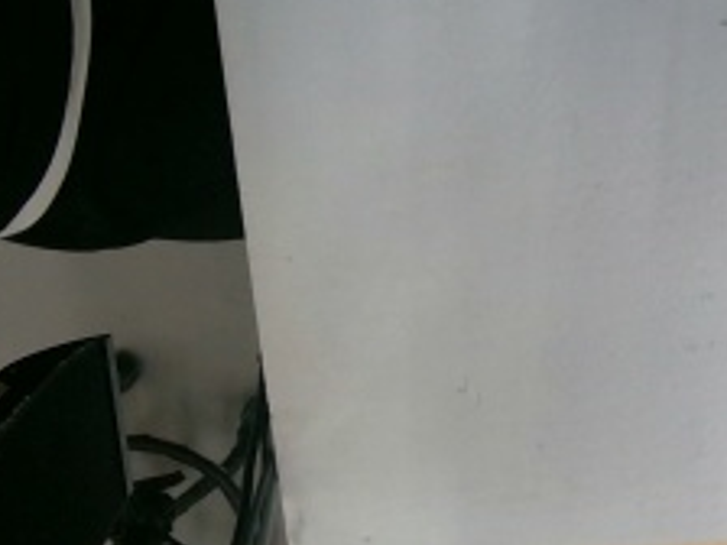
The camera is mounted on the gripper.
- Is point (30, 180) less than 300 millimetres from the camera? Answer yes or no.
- No
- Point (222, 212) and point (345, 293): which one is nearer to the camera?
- In this photo, of point (222, 212) and point (345, 293), the one closer to the camera is point (345, 293).
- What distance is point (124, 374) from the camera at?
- The depth at point (124, 374) is 1080 millimetres.
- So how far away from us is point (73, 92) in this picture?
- The image puts point (73, 92) at a depth of 410 millimetres.
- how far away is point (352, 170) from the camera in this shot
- Point (352, 170) sits 332 millimetres from the camera.
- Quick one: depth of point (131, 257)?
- The range from the camera to point (131, 257) is 1039 millimetres.
